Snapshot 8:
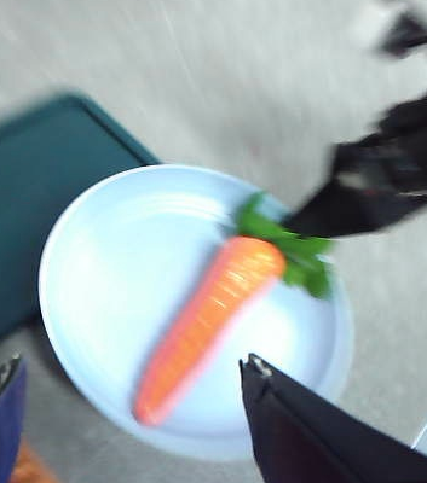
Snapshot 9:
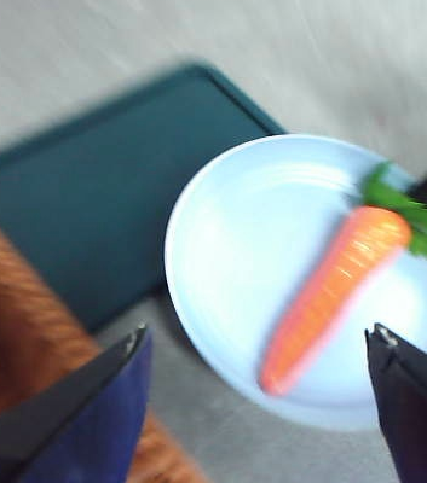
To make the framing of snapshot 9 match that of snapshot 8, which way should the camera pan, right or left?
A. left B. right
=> B
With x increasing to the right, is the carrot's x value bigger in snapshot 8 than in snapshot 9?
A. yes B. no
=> B
